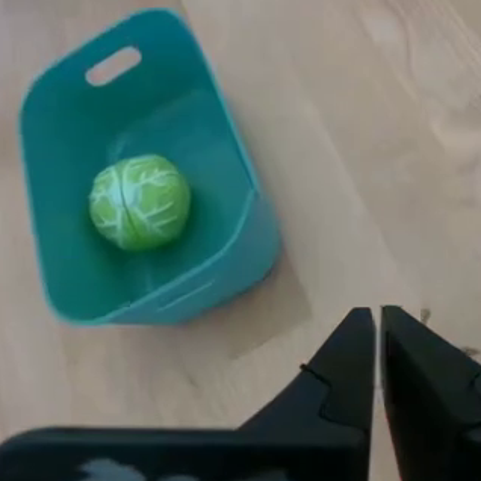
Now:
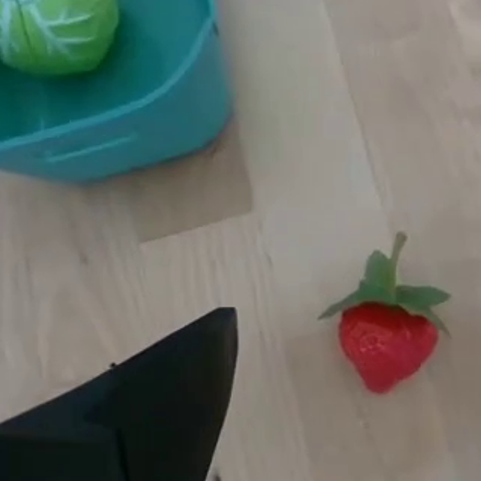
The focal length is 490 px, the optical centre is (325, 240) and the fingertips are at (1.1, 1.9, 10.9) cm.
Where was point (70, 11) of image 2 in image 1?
[159, 203]
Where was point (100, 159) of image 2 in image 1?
[193, 302]
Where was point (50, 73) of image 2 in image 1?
[149, 248]
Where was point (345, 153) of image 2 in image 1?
[374, 256]
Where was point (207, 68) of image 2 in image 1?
[255, 223]
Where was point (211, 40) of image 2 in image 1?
[254, 202]
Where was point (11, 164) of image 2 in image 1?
[136, 318]
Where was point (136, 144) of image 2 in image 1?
[217, 285]
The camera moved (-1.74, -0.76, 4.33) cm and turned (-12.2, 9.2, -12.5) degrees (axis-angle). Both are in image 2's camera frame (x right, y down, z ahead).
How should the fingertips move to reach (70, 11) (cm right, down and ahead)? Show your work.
In image 1: (159, 203)
Lens distortion: small, but the parallax is too slight for a reliable depth
Estimated depth ≈ 16.4 cm
Right of the camera ≈ -8.7 cm
Down from the camera ≈ -7.8 cm
Offset = (right, down, depth) − fingertips = (-8.7, -7.8, 16.4) − (1.1, 1.9, 10.9) = (-9.8, -9.7, 5.5) cm
Between the fingers? no
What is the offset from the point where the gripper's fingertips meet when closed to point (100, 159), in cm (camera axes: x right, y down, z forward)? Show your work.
In image 1: (193, 302)
Lens distortion: small
With the camera's turn undone = (193, 302) rotated by (12.2, -9.2, 12.5) degrees = (104, 157)
Disparity in x = 104 − 100 = 4 px, too small to triangulate
Estimated depth ≈ 15.6 cm
Right of the camera = (x − centre x) × depth ÷ focal length = (100 − 325) × 15.6 ÷ 490 = -7.2 cm
Down from the camera = (y − centre y) × depth ÷ focal length = (159 − 240) × 15.6 ÷ 490 = -2.6 cm
Offset = (right, down, depth) − fingertips = (-7.2, -2.6, 15.6) − (1.1, 1.9, 10.9) = (-8.3, -4.5, 4.7) cm
Between the fingers? no
